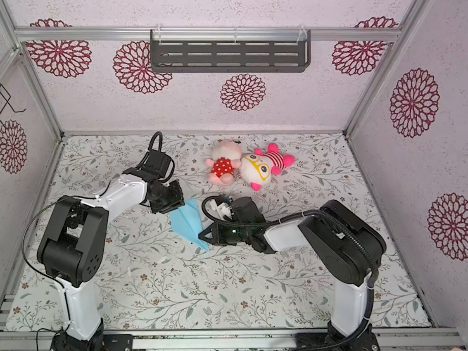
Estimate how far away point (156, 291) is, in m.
0.850
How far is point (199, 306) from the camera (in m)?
0.827
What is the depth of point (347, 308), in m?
0.604
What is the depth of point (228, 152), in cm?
108.6
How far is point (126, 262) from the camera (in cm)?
90.2
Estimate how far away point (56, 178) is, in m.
1.109
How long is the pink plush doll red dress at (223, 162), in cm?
17.5
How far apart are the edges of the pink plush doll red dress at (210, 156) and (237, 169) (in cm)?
10.9
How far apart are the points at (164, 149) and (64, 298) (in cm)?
70.9
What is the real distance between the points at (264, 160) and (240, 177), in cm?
10.3
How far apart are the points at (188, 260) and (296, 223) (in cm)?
39.8
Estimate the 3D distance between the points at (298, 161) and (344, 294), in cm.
63.4
